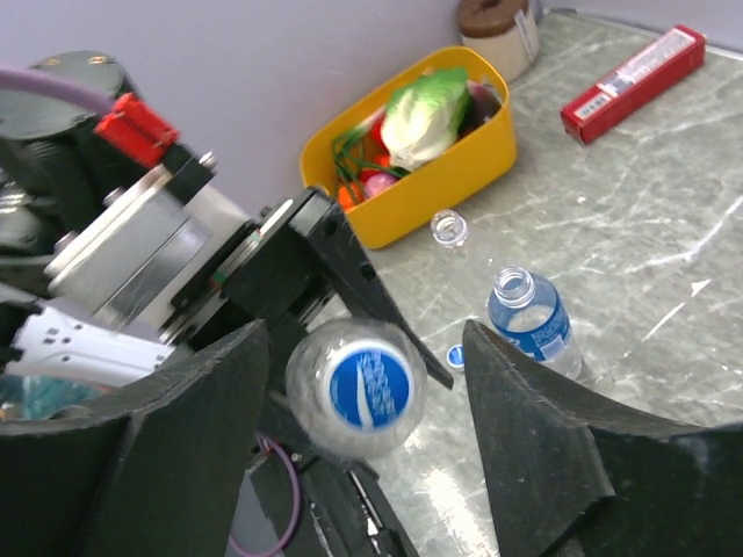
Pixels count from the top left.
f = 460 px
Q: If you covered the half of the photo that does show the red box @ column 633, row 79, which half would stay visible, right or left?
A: Left.
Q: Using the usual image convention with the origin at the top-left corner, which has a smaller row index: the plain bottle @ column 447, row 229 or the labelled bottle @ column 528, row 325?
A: The plain bottle.
